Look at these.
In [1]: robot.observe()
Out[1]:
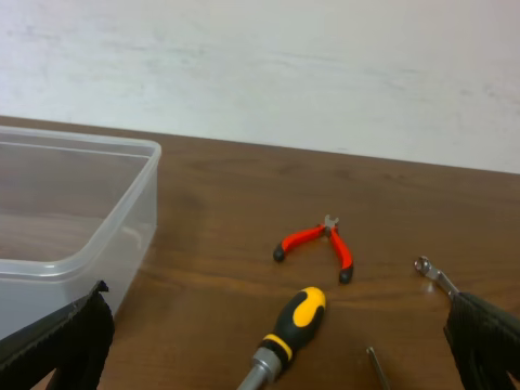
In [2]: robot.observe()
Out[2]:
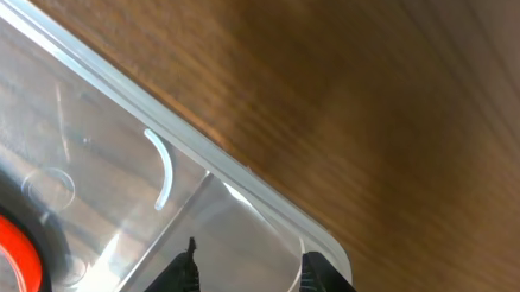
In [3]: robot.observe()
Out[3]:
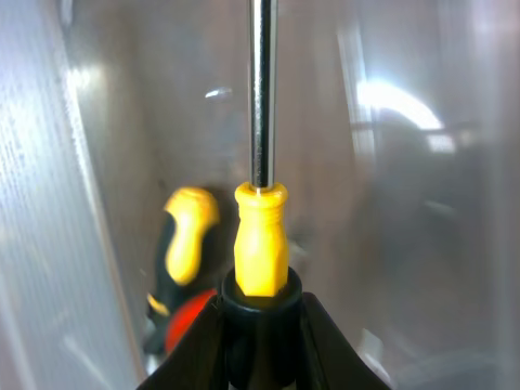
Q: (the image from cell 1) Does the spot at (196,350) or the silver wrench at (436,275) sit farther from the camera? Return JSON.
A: {"result": "silver wrench at (436,275)"}
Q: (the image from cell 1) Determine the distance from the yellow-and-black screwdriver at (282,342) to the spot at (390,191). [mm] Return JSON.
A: {"result_mm": 331}
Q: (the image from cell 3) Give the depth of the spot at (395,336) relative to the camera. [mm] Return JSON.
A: {"result_mm": 230}
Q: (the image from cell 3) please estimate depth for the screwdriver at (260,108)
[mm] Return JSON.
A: {"result_mm": 72}
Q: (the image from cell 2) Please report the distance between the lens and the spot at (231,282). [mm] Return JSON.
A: {"result_mm": 208}
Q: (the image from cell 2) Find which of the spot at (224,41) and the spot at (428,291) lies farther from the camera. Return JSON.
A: {"result": "spot at (428,291)"}
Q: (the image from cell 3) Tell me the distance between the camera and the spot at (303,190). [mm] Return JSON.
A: {"result_mm": 209}
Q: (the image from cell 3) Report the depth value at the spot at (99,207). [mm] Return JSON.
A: {"result_mm": 199}
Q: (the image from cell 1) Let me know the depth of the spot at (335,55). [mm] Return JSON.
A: {"result_mm": 533}
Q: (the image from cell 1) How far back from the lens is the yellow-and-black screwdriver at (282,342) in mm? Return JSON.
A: {"result_mm": 259}
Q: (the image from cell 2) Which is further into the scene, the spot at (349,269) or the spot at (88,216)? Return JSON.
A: {"result": "spot at (349,269)"}
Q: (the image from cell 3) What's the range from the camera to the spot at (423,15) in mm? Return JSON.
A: {"result_mm": 202}
